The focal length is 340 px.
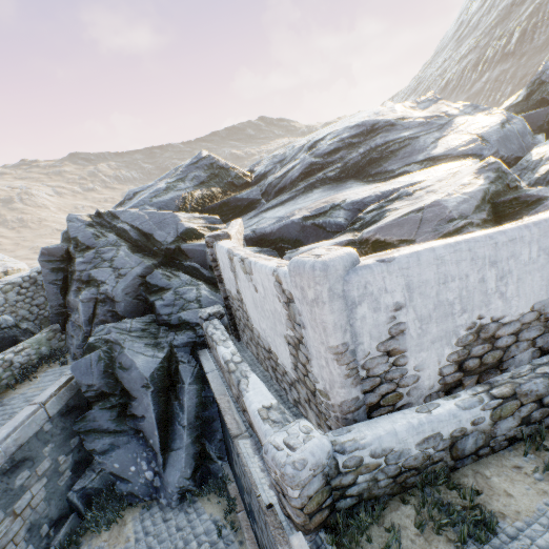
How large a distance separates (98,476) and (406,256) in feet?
35.8

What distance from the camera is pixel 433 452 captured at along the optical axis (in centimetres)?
417

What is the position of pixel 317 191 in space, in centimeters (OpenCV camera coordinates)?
(211, -397, 1653)

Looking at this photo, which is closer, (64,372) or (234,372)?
(234,372)

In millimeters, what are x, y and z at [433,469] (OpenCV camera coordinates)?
(2137, 2616, 4214)

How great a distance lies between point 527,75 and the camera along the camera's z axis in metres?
68.5

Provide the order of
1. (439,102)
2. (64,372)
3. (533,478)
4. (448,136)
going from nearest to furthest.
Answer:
(533,478)
(64,372)
(448,136)
(439,102)

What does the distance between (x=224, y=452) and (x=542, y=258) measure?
29.6 ft

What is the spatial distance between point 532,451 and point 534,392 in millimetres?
807

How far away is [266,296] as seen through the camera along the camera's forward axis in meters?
5.88

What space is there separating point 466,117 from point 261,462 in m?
18.9

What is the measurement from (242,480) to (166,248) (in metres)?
7.84

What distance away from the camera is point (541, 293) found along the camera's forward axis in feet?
15.1

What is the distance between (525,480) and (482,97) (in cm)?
9413

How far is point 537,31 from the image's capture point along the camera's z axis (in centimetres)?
7107

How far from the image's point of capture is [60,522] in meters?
8.77

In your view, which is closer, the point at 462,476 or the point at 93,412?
the point at 462,476

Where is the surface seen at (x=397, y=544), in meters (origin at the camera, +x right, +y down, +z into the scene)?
(1.42, 3.13, 3.62)

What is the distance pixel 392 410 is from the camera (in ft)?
14.8

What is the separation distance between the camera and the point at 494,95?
7295cm

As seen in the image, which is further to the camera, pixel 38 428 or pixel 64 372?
pixel 64 372

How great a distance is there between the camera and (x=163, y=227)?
502 inches

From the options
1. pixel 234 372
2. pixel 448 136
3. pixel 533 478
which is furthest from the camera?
pixel 448 136
